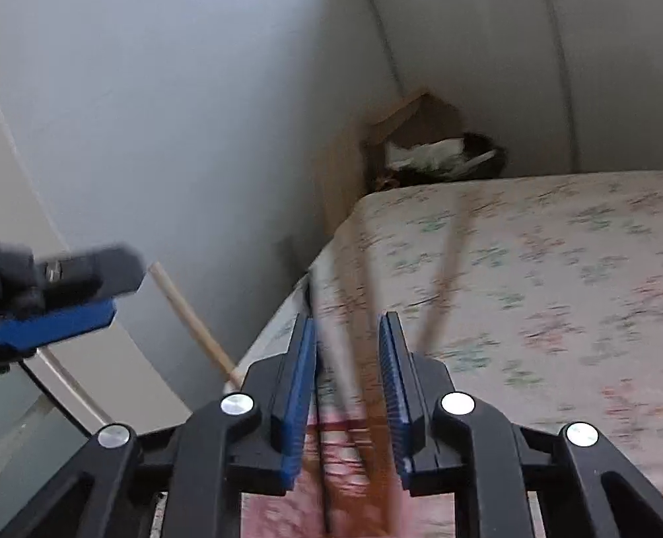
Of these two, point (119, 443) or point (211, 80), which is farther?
point (211, 80)

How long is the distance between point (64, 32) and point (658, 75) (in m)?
1.005

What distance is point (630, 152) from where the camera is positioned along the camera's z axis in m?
0.699

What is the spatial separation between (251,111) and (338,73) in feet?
0.822

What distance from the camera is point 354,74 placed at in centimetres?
75.5

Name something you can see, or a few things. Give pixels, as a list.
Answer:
- dark chopstick (319,425)

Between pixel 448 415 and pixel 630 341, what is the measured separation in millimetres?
279

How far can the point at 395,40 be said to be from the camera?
829 millimetres

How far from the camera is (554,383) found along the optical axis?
10.26 inches

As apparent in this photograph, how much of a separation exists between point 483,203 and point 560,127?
477mm

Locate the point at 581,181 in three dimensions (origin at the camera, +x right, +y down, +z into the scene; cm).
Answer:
(31.1, -10.2, 43.0)

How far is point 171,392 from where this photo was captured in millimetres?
326

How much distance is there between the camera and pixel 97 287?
4.92 inches

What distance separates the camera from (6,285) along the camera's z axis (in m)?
0.093

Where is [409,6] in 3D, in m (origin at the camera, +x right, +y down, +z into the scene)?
(0.170, -0.579, 0.759)

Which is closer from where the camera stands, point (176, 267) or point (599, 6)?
point (176, 267)

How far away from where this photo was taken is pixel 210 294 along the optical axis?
0.512 m

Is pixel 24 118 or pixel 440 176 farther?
pixel 440 176
